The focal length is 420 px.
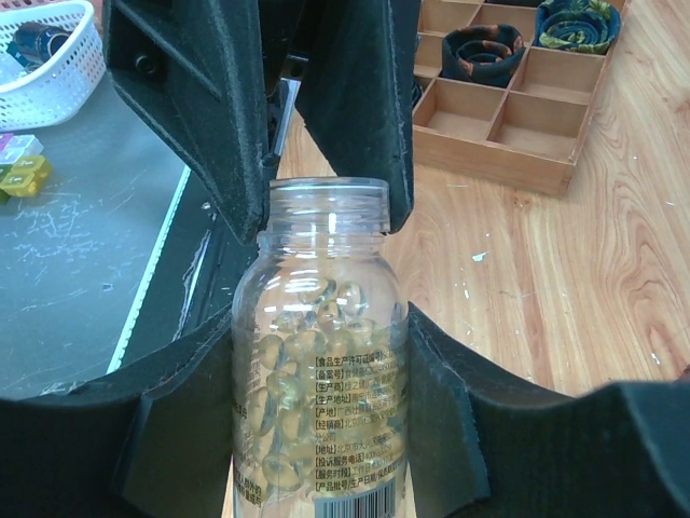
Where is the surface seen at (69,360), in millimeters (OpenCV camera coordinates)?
(-271, 104, 413)

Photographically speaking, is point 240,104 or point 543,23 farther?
point 543,23

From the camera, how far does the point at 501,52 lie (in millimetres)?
482

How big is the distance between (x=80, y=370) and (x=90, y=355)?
0.016 metres

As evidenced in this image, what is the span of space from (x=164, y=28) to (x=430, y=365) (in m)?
0.114

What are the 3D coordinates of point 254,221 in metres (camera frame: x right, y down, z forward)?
(-0.021, -0.008, 0.100)

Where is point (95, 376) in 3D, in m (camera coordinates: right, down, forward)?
(-0.237, 0.115, 0.400)

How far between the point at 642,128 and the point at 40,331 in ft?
2.248

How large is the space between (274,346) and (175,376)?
24 mm

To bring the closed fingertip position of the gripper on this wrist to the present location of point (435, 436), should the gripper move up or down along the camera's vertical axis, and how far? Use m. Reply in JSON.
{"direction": "down", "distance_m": 0.018}

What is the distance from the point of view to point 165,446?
7.4cm

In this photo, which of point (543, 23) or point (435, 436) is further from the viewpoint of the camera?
point (543, 23)

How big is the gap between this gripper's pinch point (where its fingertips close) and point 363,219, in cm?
5.2

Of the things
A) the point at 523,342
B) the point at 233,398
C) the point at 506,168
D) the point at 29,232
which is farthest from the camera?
the point at 29,232

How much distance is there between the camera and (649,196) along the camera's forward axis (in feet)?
1.340

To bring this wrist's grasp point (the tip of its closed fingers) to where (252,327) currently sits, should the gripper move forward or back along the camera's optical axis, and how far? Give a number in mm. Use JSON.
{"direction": "back", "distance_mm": 46}

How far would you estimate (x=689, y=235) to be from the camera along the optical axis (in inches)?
14.95

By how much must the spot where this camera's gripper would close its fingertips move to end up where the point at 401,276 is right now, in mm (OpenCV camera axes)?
(64, 0, 257)

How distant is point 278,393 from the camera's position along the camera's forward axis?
9.8 centimetres

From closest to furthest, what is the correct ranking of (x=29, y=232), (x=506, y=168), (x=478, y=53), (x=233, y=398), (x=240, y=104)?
(x=240, y=104)
(x=233, y=398)
(x=506, y=168)
(x=478, y=53)
(x=29, y=232)

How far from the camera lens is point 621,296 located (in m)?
0.360

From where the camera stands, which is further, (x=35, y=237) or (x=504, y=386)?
(x=35, y=237)

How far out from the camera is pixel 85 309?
1.459ft

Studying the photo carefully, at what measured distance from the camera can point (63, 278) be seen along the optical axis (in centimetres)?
47.2

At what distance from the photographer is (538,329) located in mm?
356

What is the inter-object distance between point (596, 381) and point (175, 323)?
379 mm

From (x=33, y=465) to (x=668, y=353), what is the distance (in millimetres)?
410
